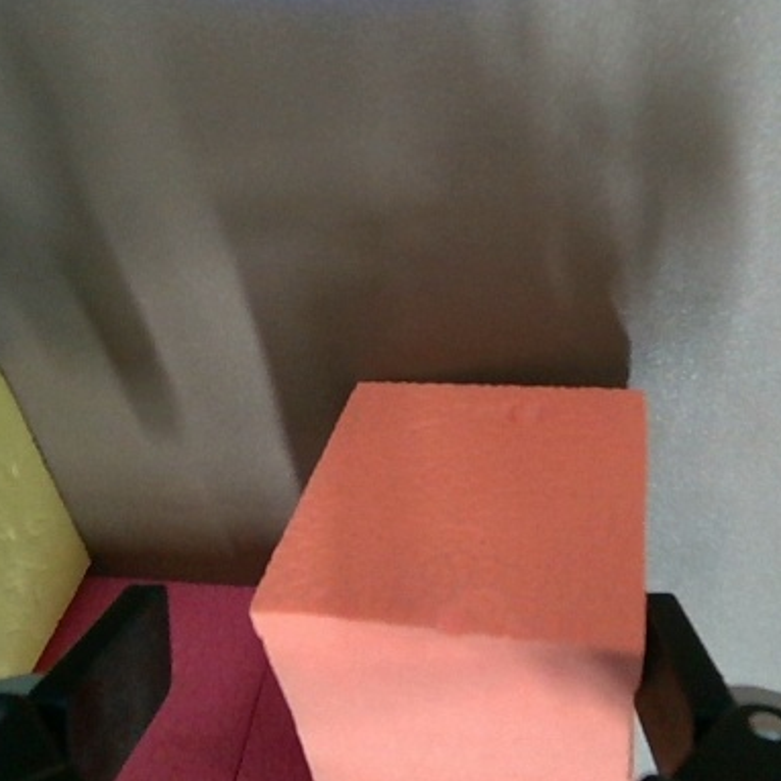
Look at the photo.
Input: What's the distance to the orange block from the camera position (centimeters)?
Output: 11.8
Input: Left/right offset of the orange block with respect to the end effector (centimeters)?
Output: right: 1.0
